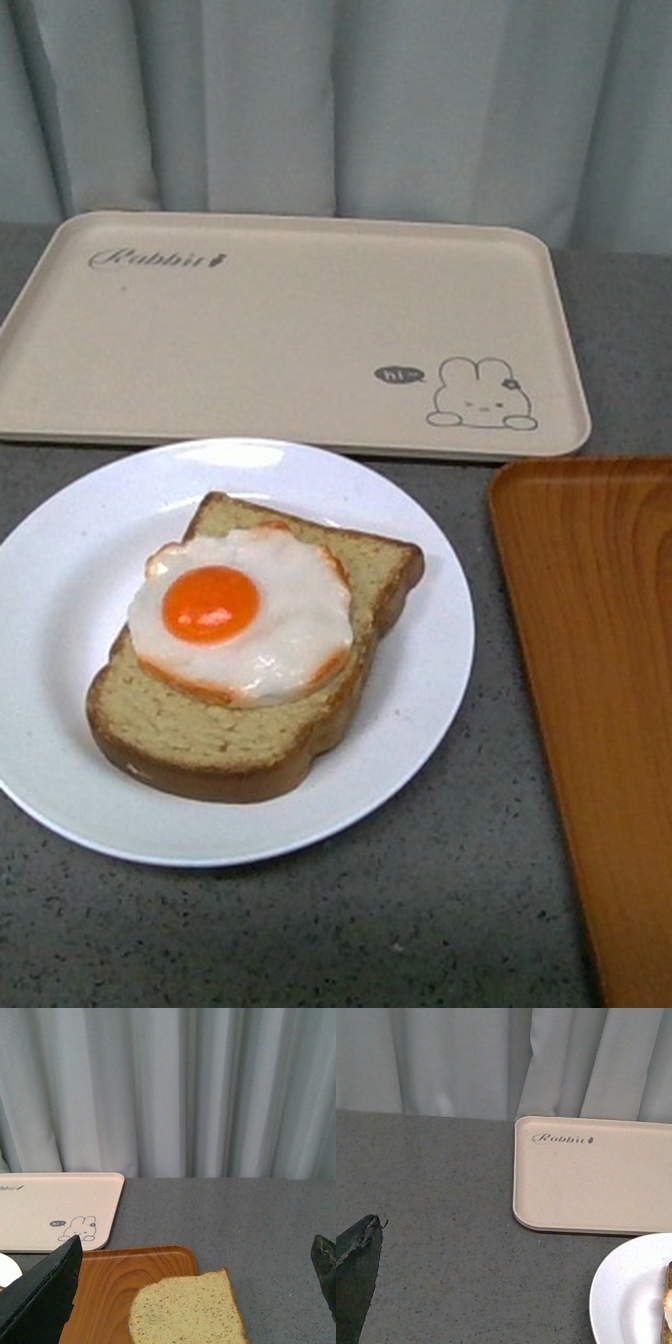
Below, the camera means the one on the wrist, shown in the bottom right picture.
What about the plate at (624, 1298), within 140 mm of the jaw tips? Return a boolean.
false
